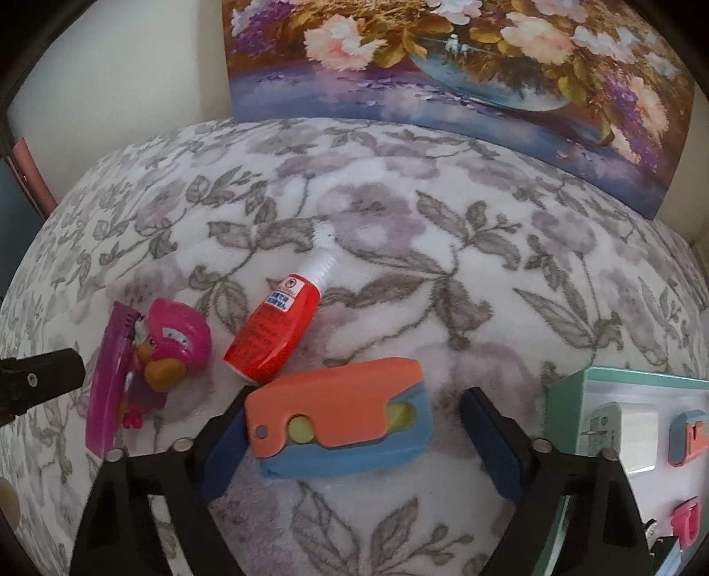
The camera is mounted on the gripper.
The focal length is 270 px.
Question: Would the spot at pixel (487, 315) be more than 30 cm from the camera in this shot? True or false?
Answer: False

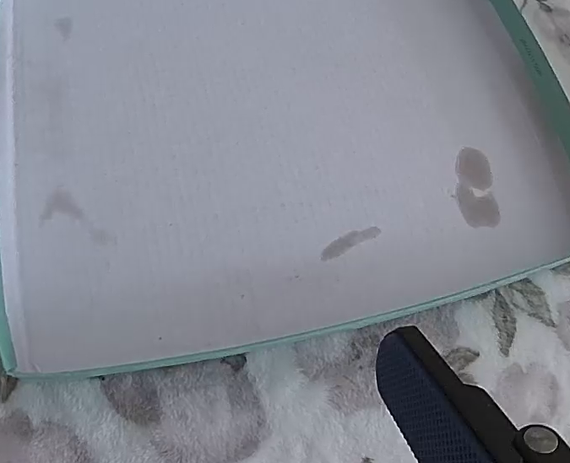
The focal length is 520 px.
Question: Would the spot at pixel (81, 195) be more than 11 cm from the camera in this shot? True or false?
Answer: True

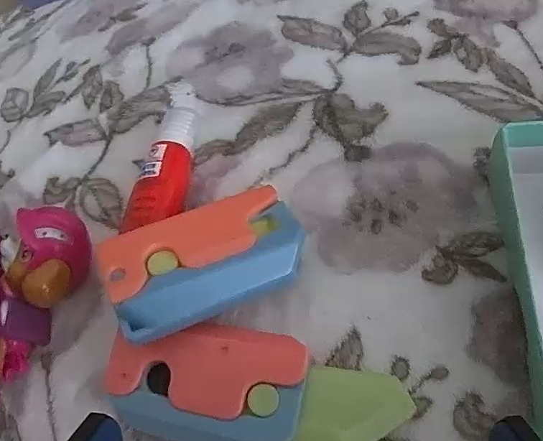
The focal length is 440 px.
Question: Would the spot at pixel (106, 182) be more than 30 cm from the camera in this shot? True or false?
Answer: False

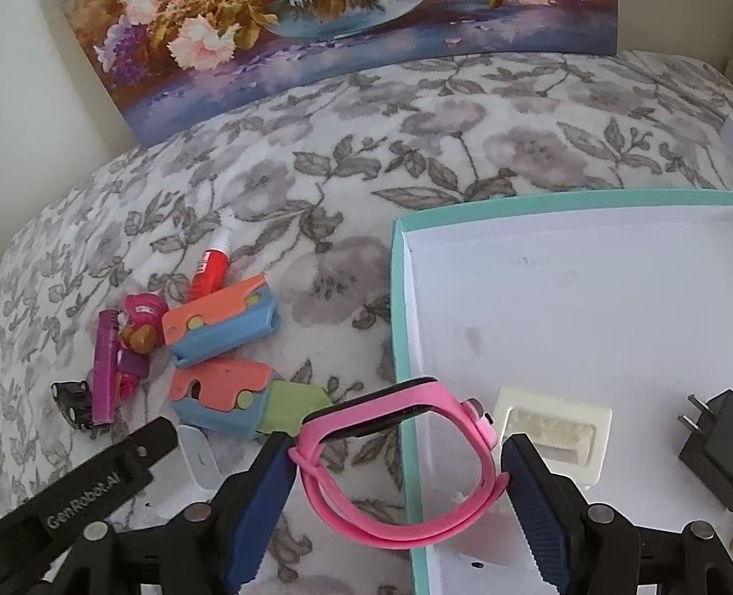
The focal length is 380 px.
Question: Would the spot at pixel (587, 465) be more than 20 cm from the camera in this shot? True or false?
Answer: False

